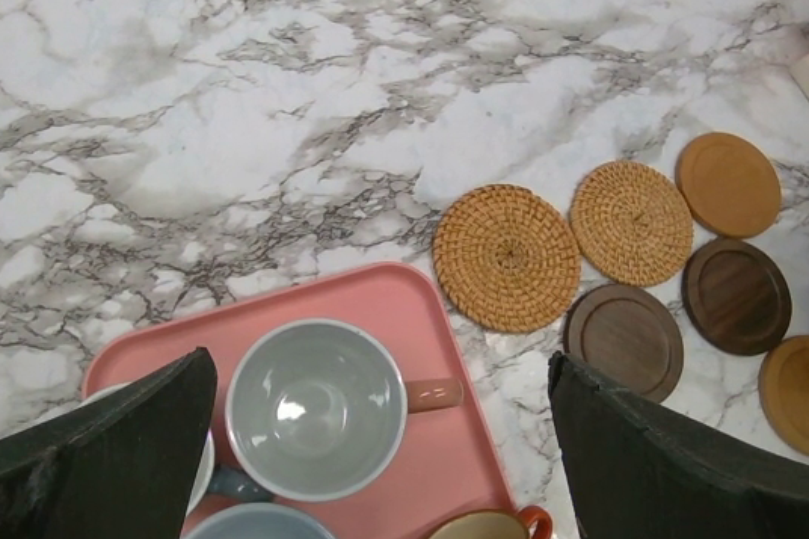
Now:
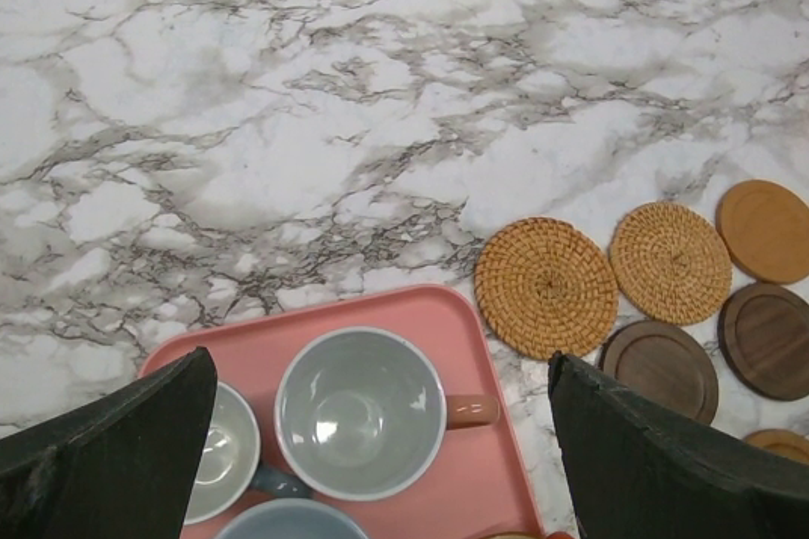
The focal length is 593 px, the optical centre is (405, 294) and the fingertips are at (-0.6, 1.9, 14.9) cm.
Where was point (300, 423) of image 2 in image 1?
[259, 420]
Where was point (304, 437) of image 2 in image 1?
[262, 435]
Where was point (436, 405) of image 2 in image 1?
[397, 398]
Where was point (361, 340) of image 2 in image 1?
[316, 330]
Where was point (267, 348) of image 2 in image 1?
[220, 342]
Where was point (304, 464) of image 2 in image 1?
[261, 466]
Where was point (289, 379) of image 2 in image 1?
[240, 377]
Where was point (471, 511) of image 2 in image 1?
[441, 490]
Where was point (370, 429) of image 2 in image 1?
[334, 417]
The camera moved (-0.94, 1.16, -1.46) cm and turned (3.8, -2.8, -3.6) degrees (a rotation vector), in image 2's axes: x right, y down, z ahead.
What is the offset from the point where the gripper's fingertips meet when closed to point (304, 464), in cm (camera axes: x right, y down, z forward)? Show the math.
Same point in image 1: (261, 466)
Lens distortion: small
Corrected for the turn = (261, 466) rotated by (-3.8, 2.8, 3.6) degrees = (277, 499)
Shift in y = 499 − 464 = 35 px
Pixels from centre = 499 − 294 = 205 px
Depth = (focal length × move down − pixels from centre × move ahead) / shift = (593 × 1.16 − 205 × (-1.46)) / 35 = (687.88 − (-299.3)) / 35 = 987.18 / 35 = 28.2 cm
Right of the camera = (x − centre x) × depth / focal length = (304 − 405) × 28.2 / 593 = -4.8 cm
Down from the camera = (y − centre y) × depth / focal length = (464 − 294) × 28.2 / 593 = 8.1 cm
Offset = (right, down, depth) − fingertips = (-4.8, 8.1, 28.2) − (-0.6, 1.9, 14.9) = (-4.2, 6.2, 13.3) cm
Between the fingers? no
